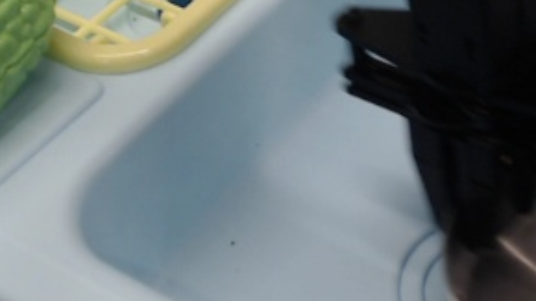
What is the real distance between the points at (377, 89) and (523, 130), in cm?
5.6
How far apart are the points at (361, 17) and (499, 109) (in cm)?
5.6
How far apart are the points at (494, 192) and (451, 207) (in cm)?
2.7
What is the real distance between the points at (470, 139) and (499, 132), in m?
0.01
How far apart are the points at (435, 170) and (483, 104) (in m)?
0.03
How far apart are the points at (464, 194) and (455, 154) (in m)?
0.02
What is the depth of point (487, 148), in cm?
31.6
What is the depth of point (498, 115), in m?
0.32
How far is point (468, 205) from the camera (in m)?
0.36
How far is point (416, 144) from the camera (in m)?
0.34
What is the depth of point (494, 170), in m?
0.32
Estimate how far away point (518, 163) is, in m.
0.32
